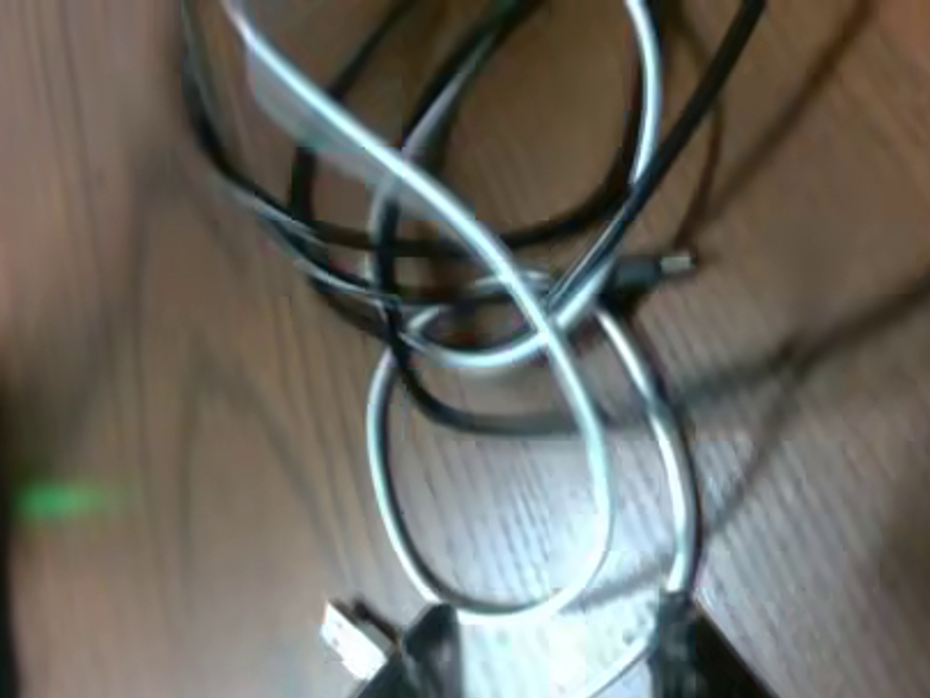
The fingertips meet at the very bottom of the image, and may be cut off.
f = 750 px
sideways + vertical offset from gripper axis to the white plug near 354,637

Left: 2.0 in, down: 2.8 in.

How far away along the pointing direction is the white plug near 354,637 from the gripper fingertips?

3.4 in.

